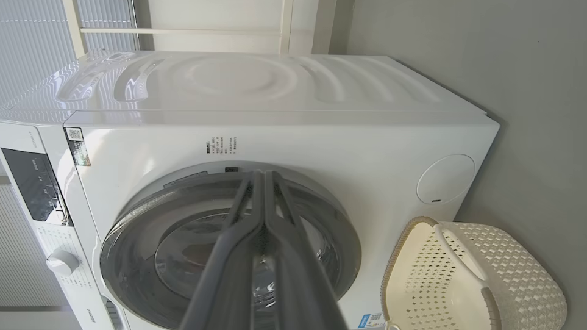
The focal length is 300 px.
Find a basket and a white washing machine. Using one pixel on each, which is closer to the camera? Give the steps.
Basket: at (497, 290), depth ≈ 35.3 cm
White washing machine: at (131, 141), depth ≈ 42.9 cm
Comparison: 35.3 < 42.9
Closer: basket
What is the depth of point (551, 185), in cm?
39.5
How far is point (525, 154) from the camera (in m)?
0.436
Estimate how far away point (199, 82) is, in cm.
56.7
